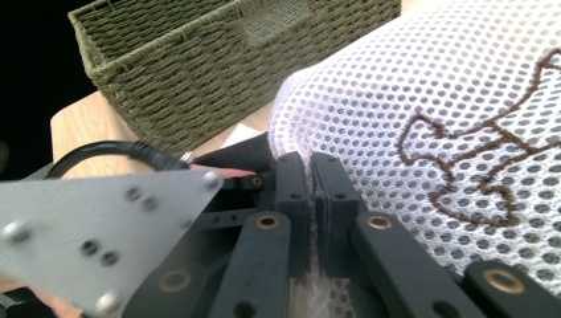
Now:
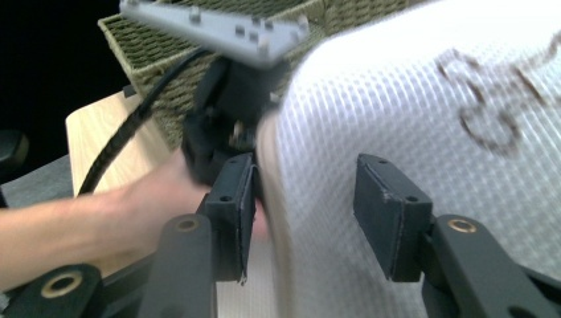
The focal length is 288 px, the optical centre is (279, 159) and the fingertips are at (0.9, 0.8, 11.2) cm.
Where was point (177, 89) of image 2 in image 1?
[146, 85]
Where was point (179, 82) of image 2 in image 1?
[146, 78]
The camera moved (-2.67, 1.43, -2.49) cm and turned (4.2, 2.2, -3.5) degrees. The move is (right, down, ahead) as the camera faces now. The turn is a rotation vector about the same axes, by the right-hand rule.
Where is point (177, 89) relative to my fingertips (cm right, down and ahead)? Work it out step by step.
In image 1: (146, 85)
Lens distortion: small
Corrected for the turn = (146, 85) rotated by (-4.2, -2.2, 3.5) degrees = (139, 98)
Shift in x = 139 − 177 = -38 px
Pixels from centre = 139 − 279 = -140 px
Depth = (focal length × move right − pixels from centre × move ahead) / shift = (288 × (-2.67) − (-140) × (-2.49)) / (-38) = (-768.96 − 348.6) / (-38) = -1117.56 / (-38) = 29.4 cm
Right of the camera = (x − centre x) × depth / focal length = (177 − 279) × 29.4 / 288 = -10.4 cm
Down from the camera = (y − centre y) × depth / focal length = (89 − 159) × 29.4 / 288 = -7.1 cm
Offset = (right, down, depth) − fingertips = (-10.4, -7.1, 29.4) − (0.9, 0.8, 11.2) = (-11.3, -7.9, 18.2) cm
Between the fingers? no
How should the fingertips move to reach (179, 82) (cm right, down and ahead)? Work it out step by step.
In image 1: (146, 78)
Lens distortion: small
Corrected for the turn = (146, 78) rotated by (-4.2, -2.2, 3.5) degrees = (140, 91)
Shift in x = 140 − 179 = -39 px
Pixels from centre = 140 − 279 = -139 px
Depth = (focal length × move right − pixels from centre × move ahead) / shift = (288 × (-2.67) − (-139) × (-2.49)) / (-39) = (-768.96 − 346.11) / (-39) = -1115.07 / (-39) = 28.6 cm
Right of the camera = (x − centre x) × depth / focal length = (179 − 279) × 28.6 / 288 = -9.9 cm
Down from the camera = (y − centre y) × depth / focal length = (82 − 159) × 28.6 / 288 = -7.6 cm
Offset = (right, down, depth) − fingertips = (-9.9, -7.6, 28.6) − (0.9, 0.8, 11.2) = (-10.8, -8.4, 17.4) cm
Between the fingers? no
